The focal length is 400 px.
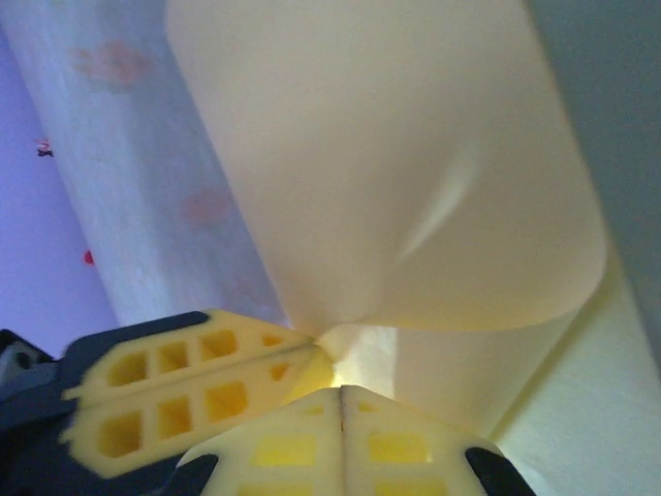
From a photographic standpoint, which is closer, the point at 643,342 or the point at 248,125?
the point at 643,342

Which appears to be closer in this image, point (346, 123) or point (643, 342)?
point (643, 342)

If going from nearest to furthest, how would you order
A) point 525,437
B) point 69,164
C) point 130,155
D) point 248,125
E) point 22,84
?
point 525,437
point 248,125
point 130,155
point 69,164
point 22,84

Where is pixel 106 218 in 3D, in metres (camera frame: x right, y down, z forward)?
(-0.201, -0.027, 0.354)

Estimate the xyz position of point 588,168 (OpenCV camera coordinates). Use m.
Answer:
(0.033, -0.010, 0.052)

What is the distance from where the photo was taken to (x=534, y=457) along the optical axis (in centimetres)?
7.4

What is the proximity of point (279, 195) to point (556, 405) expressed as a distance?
82 mm

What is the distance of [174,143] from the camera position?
16.6 centimetres

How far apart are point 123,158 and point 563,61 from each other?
0.246m

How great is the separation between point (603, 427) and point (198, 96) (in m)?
0.138

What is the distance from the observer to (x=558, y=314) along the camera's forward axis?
0.203 feet

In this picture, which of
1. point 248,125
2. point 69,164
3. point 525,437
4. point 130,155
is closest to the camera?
point 525,437

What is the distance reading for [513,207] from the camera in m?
0.062

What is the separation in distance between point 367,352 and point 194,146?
0.100 metres

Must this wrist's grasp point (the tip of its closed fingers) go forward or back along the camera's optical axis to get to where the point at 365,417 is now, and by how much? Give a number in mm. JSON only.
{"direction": "back", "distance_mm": 19}

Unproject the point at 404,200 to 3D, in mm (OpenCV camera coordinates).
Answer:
(14, -9, 79)

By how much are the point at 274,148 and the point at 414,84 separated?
50 mm

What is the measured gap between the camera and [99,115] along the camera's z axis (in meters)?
0.252

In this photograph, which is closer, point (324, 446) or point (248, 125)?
point (324, 446)

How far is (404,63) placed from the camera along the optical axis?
0.069 meters

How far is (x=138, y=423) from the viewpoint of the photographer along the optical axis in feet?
0.317

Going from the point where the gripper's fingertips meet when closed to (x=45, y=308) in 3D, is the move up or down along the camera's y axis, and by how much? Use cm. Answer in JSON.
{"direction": "down", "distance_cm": 5.1}

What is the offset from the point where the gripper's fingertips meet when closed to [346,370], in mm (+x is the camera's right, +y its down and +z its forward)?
(2, -1, 24)

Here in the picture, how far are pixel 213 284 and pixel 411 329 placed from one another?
0.391 ft

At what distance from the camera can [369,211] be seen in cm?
8.8

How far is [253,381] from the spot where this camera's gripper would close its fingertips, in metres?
0.025

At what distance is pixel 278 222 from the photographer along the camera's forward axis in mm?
120
